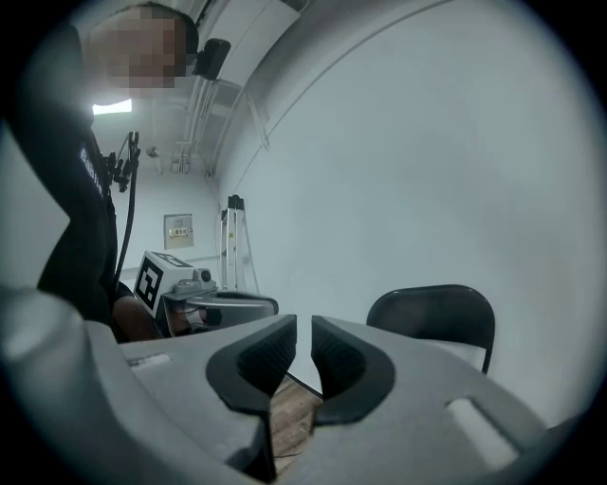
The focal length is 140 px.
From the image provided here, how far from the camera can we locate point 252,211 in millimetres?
1204

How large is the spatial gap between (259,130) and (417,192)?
3.845ft

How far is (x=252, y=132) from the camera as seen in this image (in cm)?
110.4

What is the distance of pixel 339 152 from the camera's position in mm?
551

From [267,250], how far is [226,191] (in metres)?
1.354

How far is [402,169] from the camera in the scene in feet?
1.273

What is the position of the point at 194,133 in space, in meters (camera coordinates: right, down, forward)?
(-1.452, -1.449, 1.313)

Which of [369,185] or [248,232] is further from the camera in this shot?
[248,232]

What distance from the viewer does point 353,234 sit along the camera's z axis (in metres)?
0.558

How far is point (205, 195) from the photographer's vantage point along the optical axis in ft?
6.824

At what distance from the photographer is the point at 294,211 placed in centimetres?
80.4

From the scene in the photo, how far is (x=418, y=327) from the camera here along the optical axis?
35.1 cm

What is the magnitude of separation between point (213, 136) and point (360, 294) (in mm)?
2487

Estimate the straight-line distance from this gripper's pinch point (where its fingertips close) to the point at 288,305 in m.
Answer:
0.934

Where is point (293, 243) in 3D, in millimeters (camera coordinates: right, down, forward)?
(-71, 4, 836)

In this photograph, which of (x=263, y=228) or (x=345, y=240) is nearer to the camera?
(x=345, y=240)

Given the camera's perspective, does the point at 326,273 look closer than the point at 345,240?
No

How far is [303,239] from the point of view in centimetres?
76.9

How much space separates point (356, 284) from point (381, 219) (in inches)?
11.13

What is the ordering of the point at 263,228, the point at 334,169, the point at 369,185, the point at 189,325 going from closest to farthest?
the point at 189,325 < the point at 369,185 < the point at 334,169 < the point at 263,228

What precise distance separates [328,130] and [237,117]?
1485 millimetres

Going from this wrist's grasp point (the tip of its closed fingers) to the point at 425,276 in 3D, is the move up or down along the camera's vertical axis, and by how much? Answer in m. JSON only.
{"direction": "down", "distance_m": 0.052}

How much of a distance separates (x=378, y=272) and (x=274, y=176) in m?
0.856

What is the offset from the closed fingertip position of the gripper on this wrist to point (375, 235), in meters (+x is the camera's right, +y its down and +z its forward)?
(0.261, -0.082, 0.386)

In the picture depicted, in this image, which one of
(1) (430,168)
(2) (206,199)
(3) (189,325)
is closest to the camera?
(3) (189,325)

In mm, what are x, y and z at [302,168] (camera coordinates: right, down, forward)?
(-19, -409, 723)

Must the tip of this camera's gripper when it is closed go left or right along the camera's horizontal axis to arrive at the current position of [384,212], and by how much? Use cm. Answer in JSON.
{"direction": "right", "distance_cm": 28.3}
